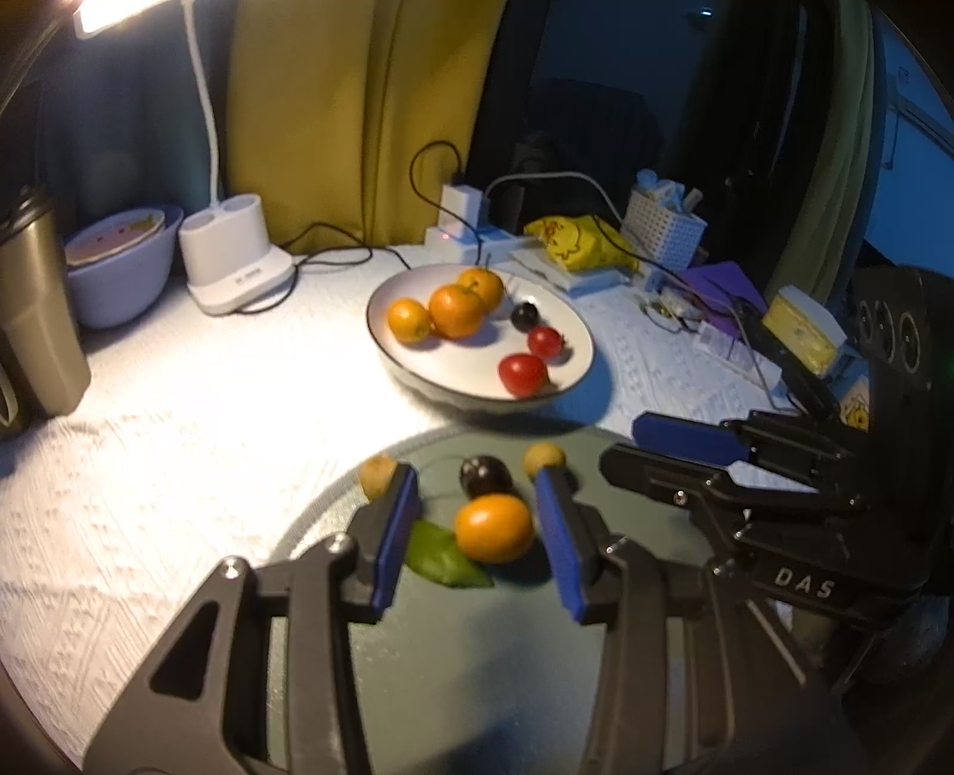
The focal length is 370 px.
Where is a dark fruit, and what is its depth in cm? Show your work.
Location: (484, 475)
Endpoints: (459, 479), (509, 472)
Apparent size = √((509 - 459)² + (479 - 472)²) = 50 px
Real size ≈ 2.5 cm
Depth = focal length · real size / apparent size = 370 · 2.5 / 50 = 18.5 cm
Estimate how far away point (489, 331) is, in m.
0.304
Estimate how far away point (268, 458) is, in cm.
18.3
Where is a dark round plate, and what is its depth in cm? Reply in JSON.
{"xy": [477, 656], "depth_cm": 13.0}
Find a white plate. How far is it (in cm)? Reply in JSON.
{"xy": [465, 364], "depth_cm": 27.0}
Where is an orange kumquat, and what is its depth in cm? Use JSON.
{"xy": [493, 528], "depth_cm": 15.2}
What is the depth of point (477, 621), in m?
0.143
